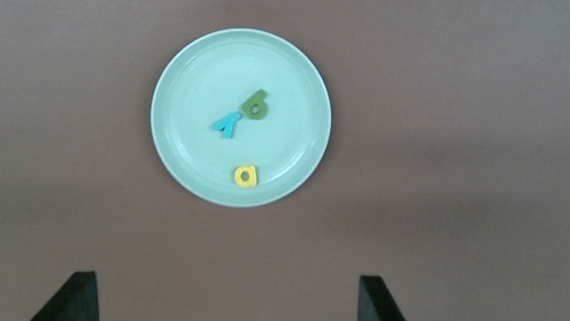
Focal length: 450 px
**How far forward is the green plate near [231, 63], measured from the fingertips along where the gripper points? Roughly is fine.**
14 in

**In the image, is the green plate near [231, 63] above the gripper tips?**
yes

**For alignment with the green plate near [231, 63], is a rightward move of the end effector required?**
no

